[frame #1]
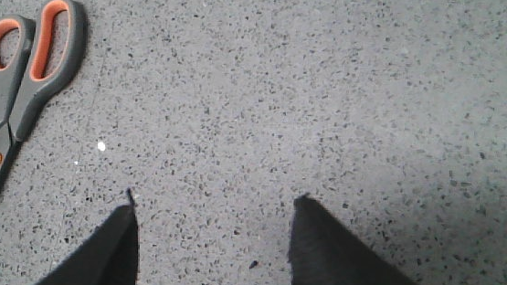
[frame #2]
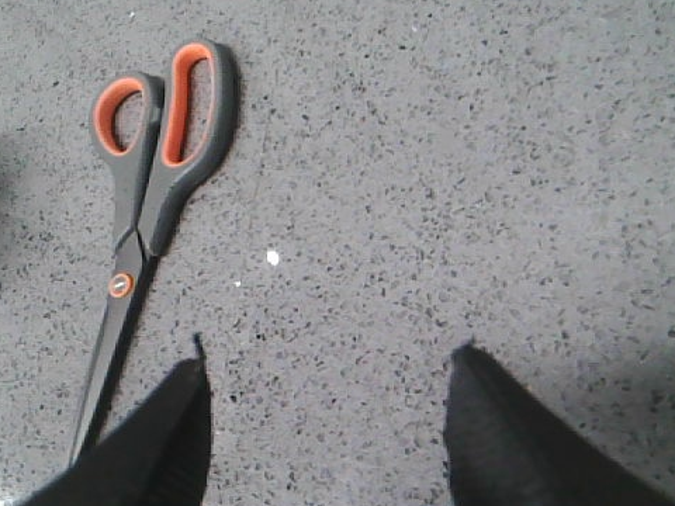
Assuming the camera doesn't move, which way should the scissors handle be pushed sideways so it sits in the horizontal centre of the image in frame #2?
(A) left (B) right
(B)
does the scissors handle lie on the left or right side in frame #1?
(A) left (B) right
(A)
